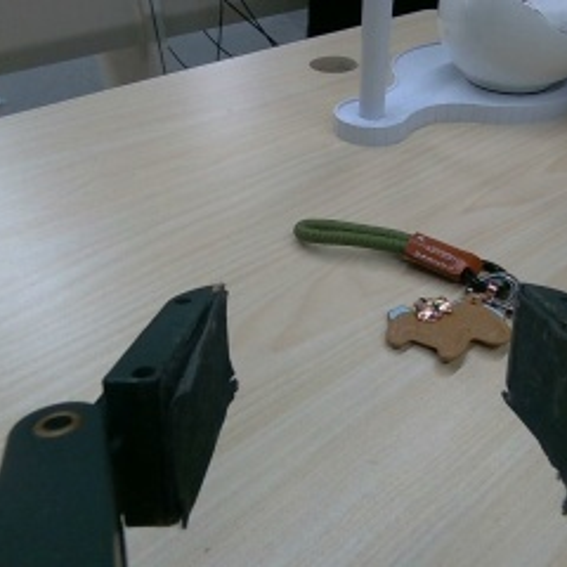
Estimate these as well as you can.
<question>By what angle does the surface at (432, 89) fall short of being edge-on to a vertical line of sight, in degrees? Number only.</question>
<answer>90</answer>
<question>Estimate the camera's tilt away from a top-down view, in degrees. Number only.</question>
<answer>48</answer>
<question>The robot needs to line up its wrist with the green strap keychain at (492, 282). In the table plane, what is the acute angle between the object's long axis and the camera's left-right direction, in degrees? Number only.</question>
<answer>31</answer>
